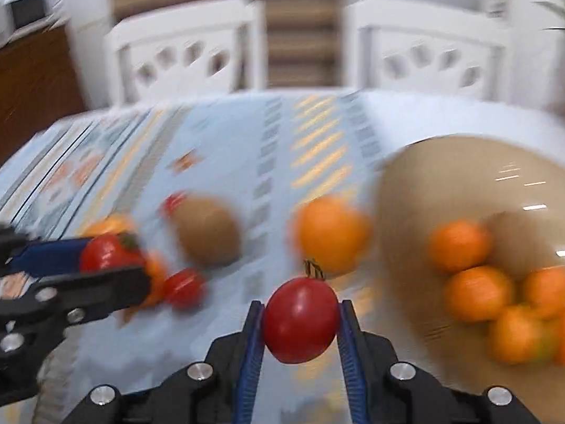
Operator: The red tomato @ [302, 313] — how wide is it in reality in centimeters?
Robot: Close to 2.7 cm.
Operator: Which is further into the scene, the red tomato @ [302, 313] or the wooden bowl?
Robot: Probably the wooden bowl.
